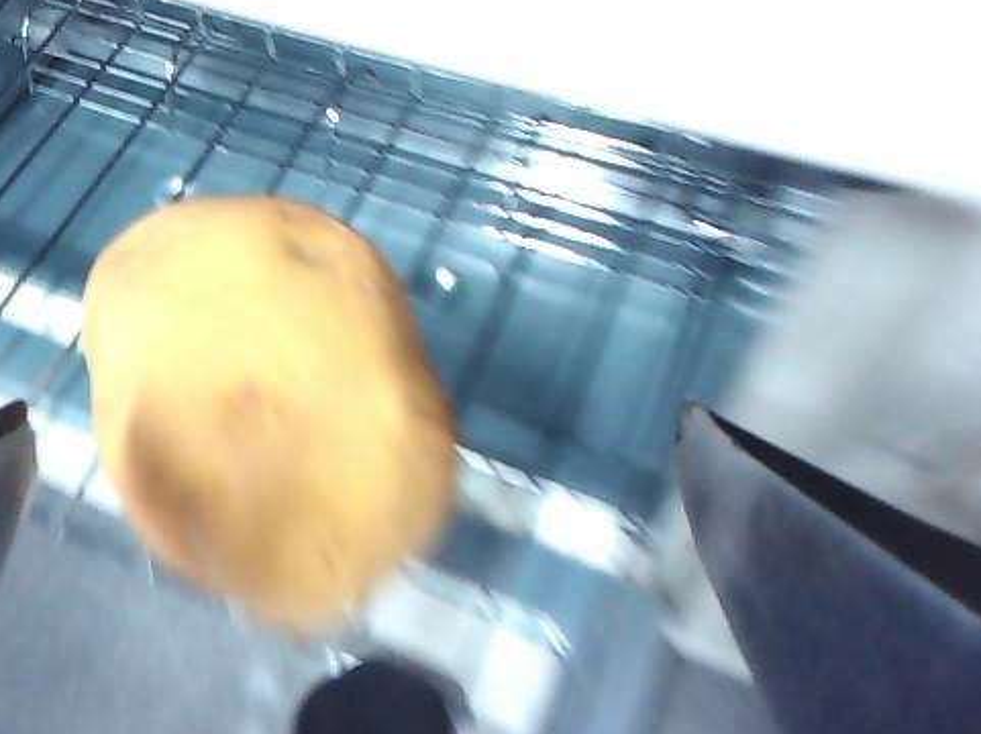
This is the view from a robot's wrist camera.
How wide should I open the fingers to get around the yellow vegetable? 2.3 inches
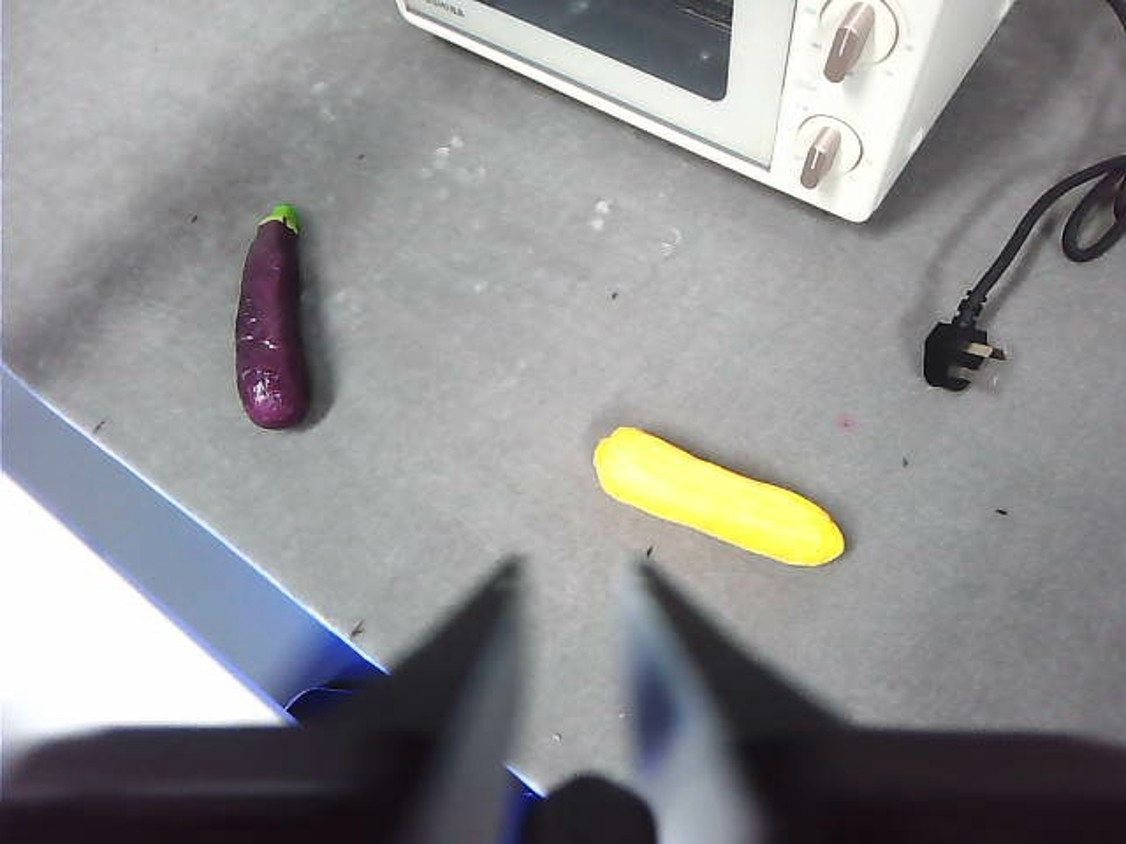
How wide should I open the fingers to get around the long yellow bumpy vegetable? 1.3 inches
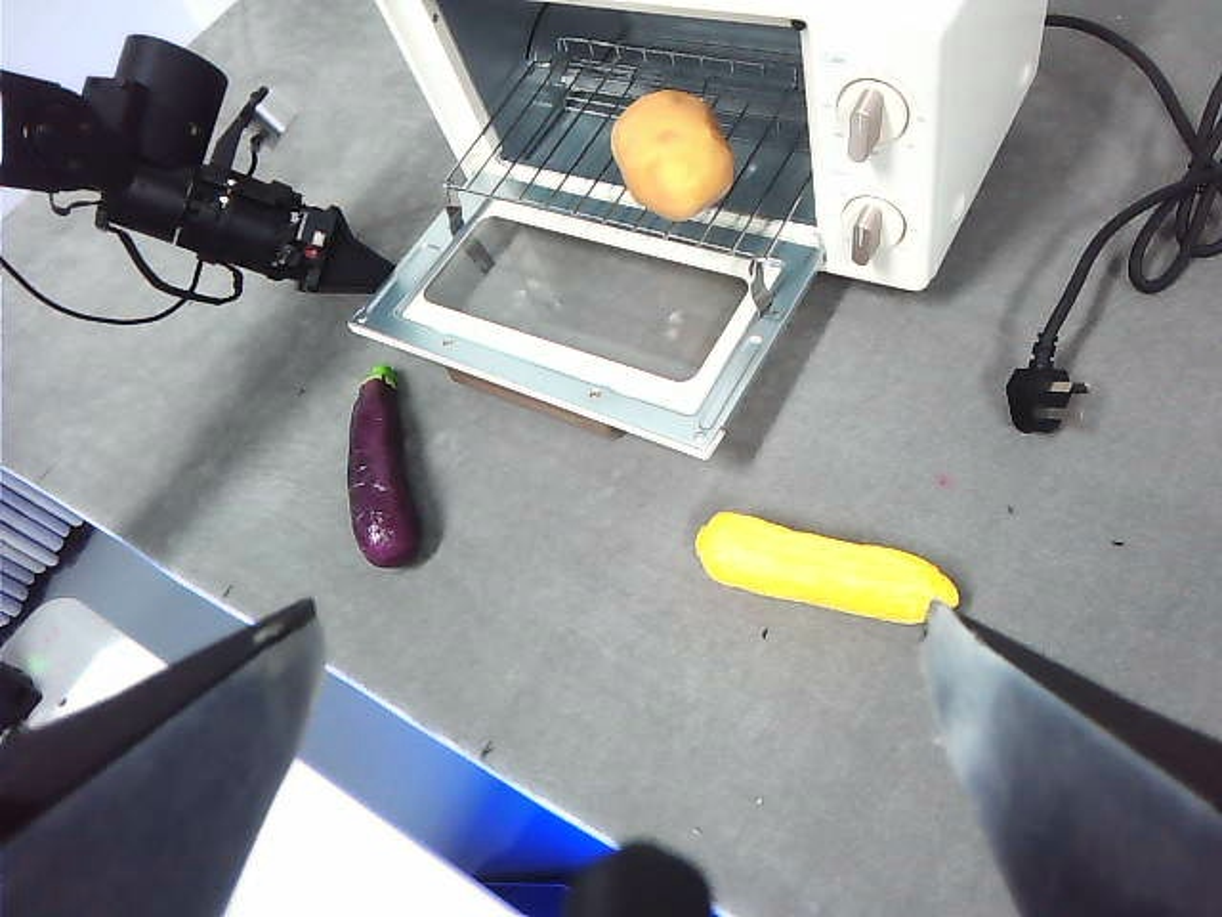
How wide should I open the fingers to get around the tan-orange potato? 2.3 inches
